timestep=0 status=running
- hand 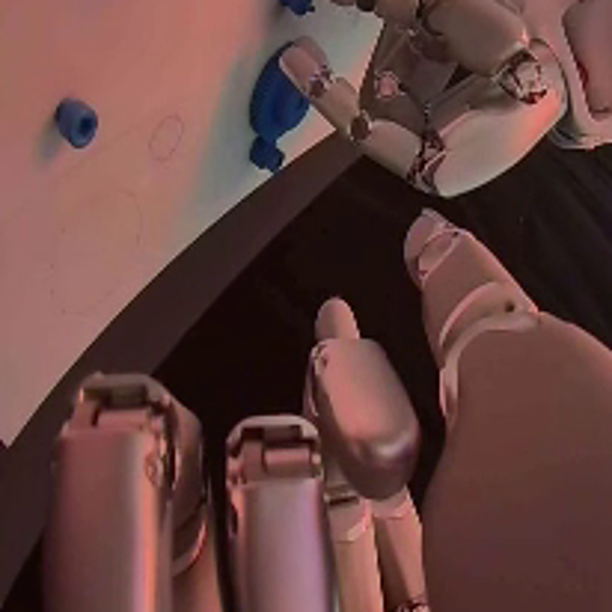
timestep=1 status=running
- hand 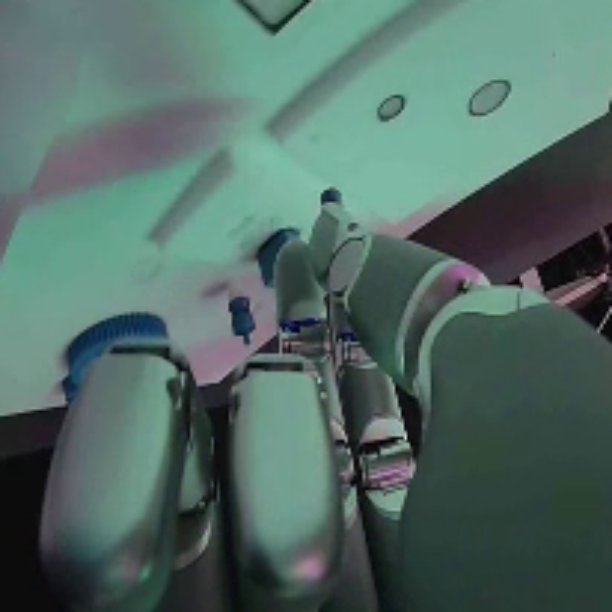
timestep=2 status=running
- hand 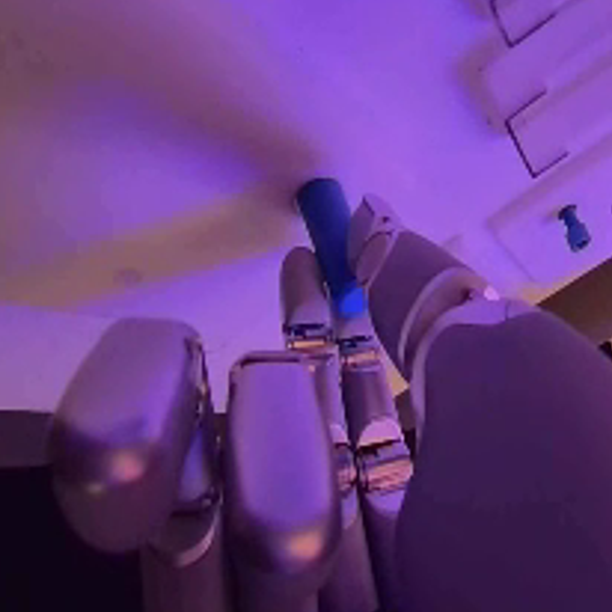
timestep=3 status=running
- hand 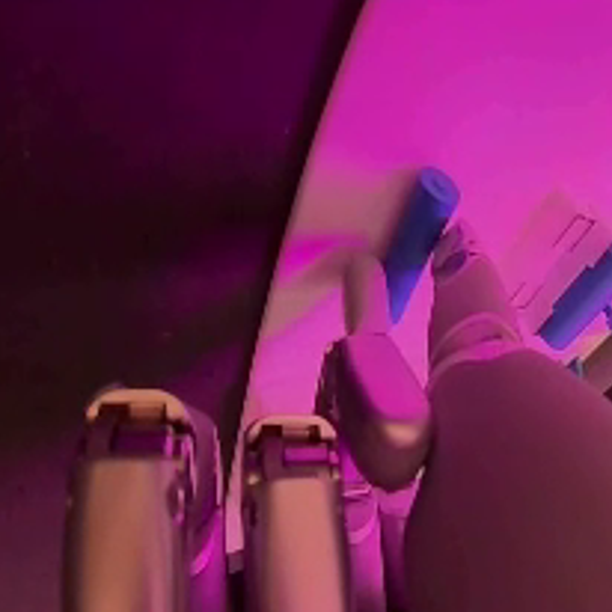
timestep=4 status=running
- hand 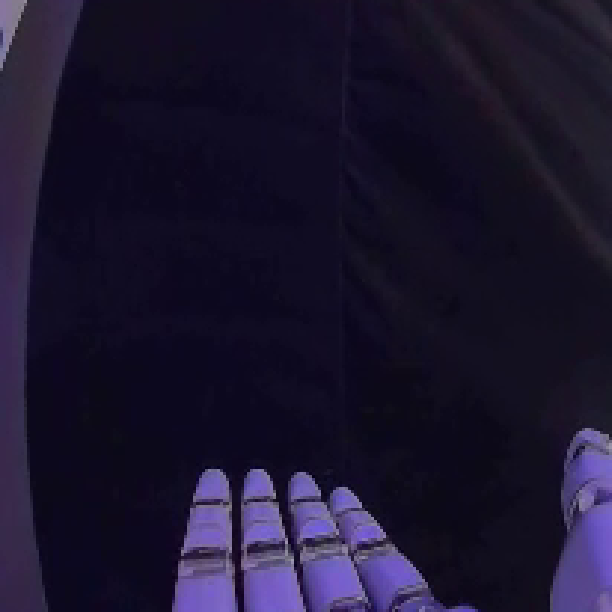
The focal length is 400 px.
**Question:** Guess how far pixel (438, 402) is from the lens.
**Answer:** Depth: 25.3 inches.

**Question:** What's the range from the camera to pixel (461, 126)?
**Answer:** Estimated at 29.4 inches.

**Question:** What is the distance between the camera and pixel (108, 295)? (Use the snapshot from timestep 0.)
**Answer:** I'd estimate 10.0 inches.

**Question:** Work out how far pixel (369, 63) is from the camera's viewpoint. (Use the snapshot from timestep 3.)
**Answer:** Maybe 3.8 inches.

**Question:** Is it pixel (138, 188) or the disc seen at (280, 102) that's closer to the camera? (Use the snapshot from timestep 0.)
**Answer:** Pixel (138, 188) is closer.

